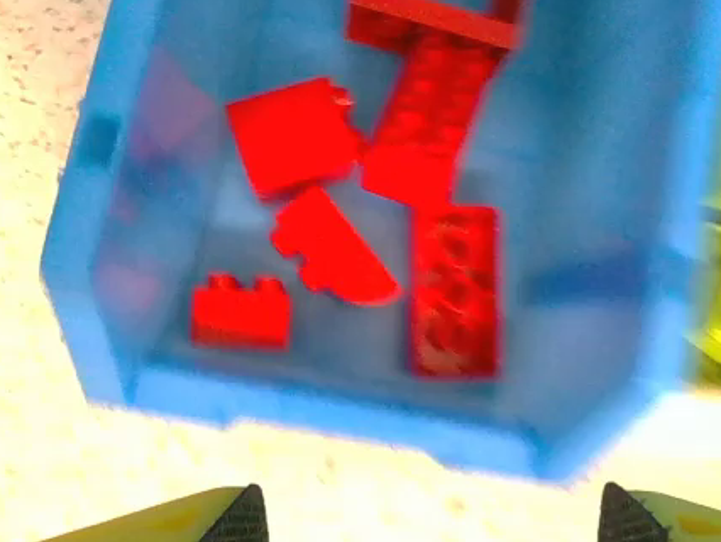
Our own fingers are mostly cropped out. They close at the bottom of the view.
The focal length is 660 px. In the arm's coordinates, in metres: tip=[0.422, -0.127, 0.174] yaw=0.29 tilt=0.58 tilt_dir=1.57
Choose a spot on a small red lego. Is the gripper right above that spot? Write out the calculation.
Small red lego: at (341, 265)
Spot straight below the gripper: (367, 421)
Offset right in the image: about -0.008 m
Offset up in the image: about 0.051 m
Image right, in the arm's axes = (cos(yaw), sin(yaw)) = (cos(0.29), sin(0.29)) = (0.958, 0.286)
Image up, in the arm's axes = (-sin(yaw), cos(yaw)) = (-0.286, 0.958)
Move = offset right * image right + offset up * image up = -0.008 * (0.958, 0.286) + 0.051 * (-0.286, 0.958) = (-0.022, 0.047) m
Goal = tip + move = (0.422, -0.127) + (-0.022, 0.047) = (0.400, -0.080) m
Length of the move = sqrt((-0.022)^2 + 0.047^2) = 0.052 m
Lined up (within 0.02 m)? 0.052 >= 0.02, so no
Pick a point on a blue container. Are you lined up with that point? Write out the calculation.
Blue container: at (596, 136)
Spot straight below the gripper: (367, 421)
Offset right in the image: about 0.078 m
Offset up in the image: about 0.095 m
Image right, in the arm's axes = (cos(yaw), sin(yaw)) = (cos(0.29), sin(0.29)) = (0.958, 0.286)
Image up, in the arm's axes = (-sin(yaw), cos(yaw)) = (-0.286, 0.958)
Move = offset right * image right + offset up * image up = 0.078 * (0.958, 0.286) + 0.095 * (-0.286, 0.958) = (0.048, 0.113) m
Goal = tip + move = (0.422, -0.127) + (0.048, 0.113) = (0.470, -0.014) m
Length of the move = sqrt(0.048^2 + 0.113^2) = 0.123 m
Lined up (within 0.02 m)? 0.123 >= 0.02, so no
